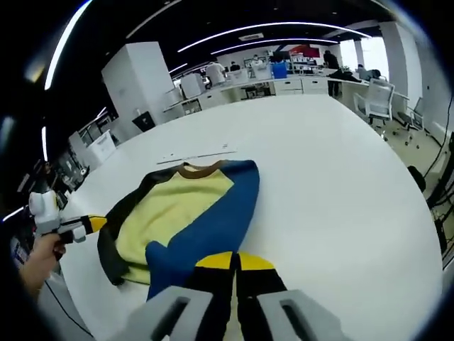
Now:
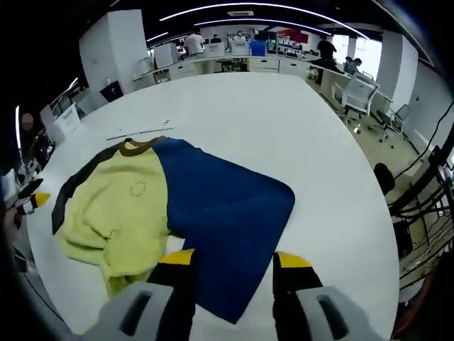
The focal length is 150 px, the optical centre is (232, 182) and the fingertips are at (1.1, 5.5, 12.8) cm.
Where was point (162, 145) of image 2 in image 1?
[229, 167]
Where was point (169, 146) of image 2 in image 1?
[237, 167]
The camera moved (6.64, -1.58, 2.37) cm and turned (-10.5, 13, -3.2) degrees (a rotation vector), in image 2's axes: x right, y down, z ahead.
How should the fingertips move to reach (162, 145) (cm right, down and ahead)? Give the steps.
Match in image 1: (229, 167)
Lens distortion: too large to triangulate
Depth ≈ 26.3 cm
Right of the camera ≈ -13.9 cm
Down from the camera ≈ -7.2 cm
Offset = (right, down, depth) - fingertips = (-13.9, -7.2, 26.3) - (1.1, 5.5, 12.8) = (-15.0, -12.7, 13.5) cm
If I closed now, would that point be between the fingertips? no
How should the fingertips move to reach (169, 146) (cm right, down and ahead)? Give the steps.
Match in image 1: (237, 167)
Lens distortion: too large to triangulate
Depth ≈ 26.1 cm
Right of the camera ≈ -12.1 cm
Down from the camera ≈ -6.8 cm
Offset = (right, down, depth) - fingertips = (-12.1, -6.8, 26.1) - (1.1, 5.5, 12.8) = (-13.2, -12.3, 13.3) cm
If I closed now, would that point be between the fingertips? no
